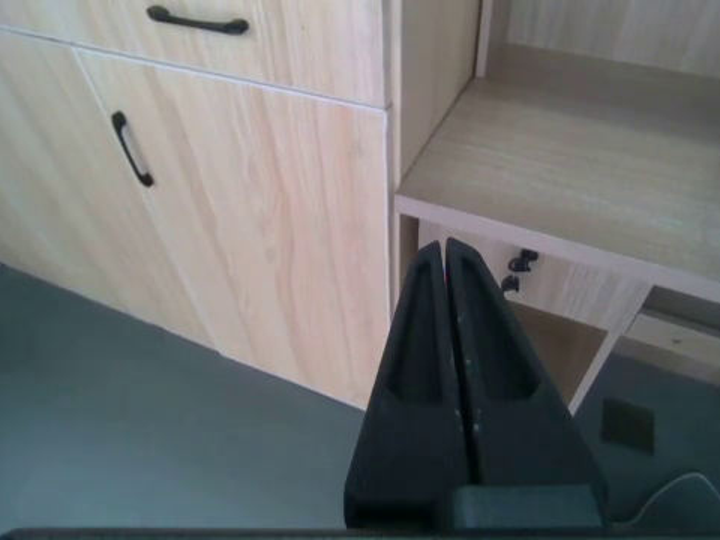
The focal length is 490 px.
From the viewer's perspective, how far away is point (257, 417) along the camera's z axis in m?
1.014

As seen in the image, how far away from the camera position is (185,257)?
81.5 cm

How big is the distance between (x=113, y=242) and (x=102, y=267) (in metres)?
0.125

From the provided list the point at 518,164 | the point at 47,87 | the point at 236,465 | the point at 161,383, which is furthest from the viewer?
the point at 161,383

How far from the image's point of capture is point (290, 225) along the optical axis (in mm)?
652

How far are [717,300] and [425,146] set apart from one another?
1.182 feet

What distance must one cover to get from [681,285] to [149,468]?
37.84 inches

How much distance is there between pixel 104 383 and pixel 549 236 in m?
1.007

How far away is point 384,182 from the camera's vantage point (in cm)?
53.7

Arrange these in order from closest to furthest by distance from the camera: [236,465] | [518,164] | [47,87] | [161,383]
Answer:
1. [518,164]
2. [47,87]
3. [236,465]
4. [161,383]

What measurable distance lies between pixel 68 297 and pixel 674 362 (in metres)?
1.419

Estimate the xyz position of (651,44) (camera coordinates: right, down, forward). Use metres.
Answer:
(0.421, -0.326, 0.673)

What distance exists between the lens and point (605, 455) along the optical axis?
0.927 meters

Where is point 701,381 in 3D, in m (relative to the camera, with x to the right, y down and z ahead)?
(0.735, 0.241, 0.988)

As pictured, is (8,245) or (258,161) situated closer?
(258,161)

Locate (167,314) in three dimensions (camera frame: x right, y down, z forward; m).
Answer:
(-0.386, 0.090, 1.009)

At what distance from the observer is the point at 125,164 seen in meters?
0.709

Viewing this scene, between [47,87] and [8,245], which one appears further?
[8,245]

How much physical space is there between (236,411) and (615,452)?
0.775m

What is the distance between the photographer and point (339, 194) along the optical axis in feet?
1.893

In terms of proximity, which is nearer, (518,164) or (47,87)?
(518,164)

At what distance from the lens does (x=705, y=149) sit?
0.575 m

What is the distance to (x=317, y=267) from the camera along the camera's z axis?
692 millimetres
